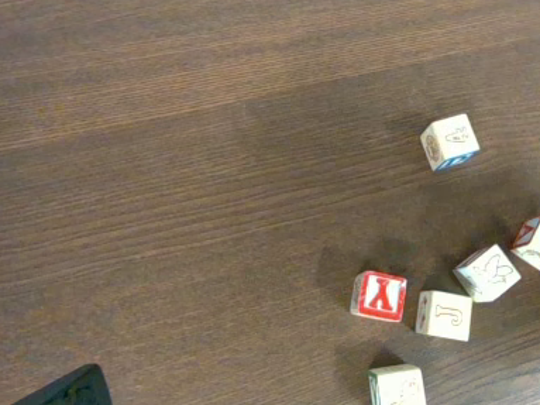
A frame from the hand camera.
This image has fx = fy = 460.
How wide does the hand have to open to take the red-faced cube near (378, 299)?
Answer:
3.5 centimetres
